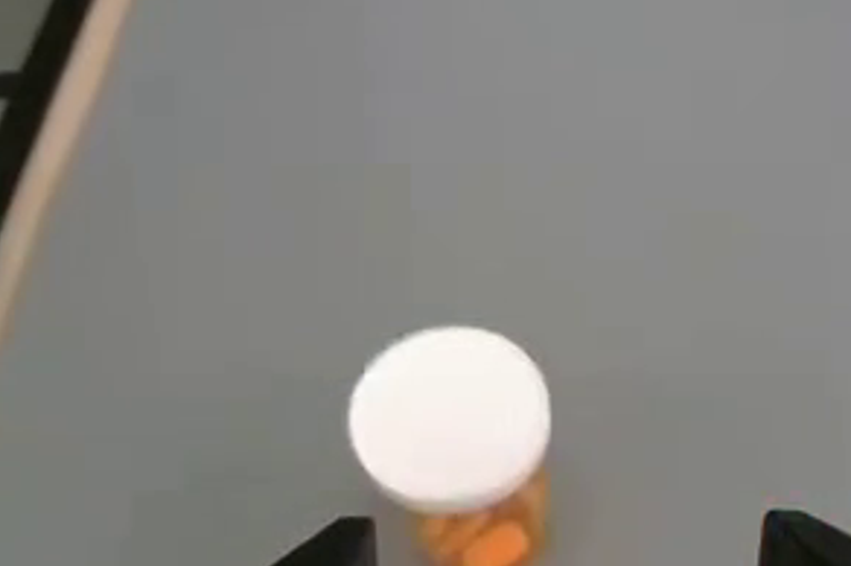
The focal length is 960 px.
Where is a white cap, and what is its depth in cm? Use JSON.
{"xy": [450, 404], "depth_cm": 23.2}
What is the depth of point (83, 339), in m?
0.340
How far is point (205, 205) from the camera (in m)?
0.361
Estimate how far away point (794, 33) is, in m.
0.361
